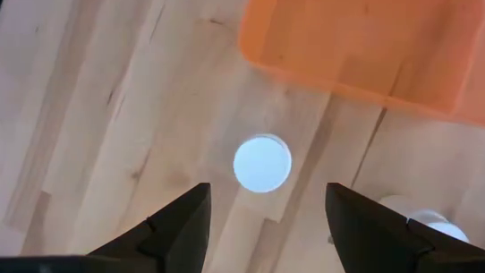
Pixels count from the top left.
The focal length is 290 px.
jaw tips to the pill bottle located at <262, 164> forward along the gripper's axis: 7.1 centimeters
